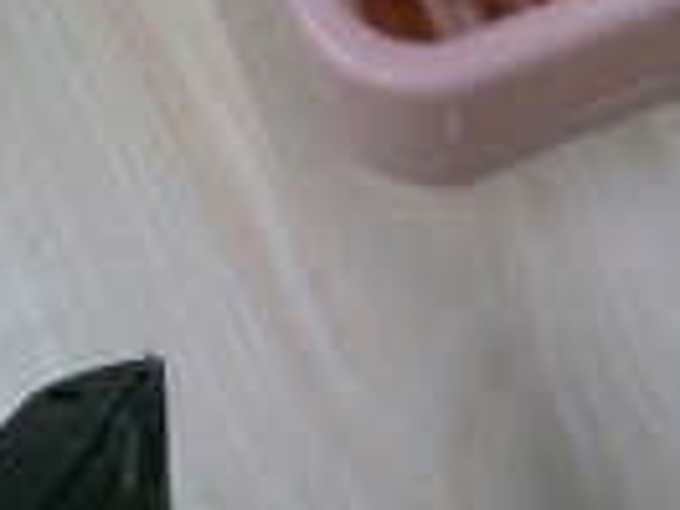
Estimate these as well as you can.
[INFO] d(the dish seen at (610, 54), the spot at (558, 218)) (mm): 31
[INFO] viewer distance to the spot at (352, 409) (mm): 174
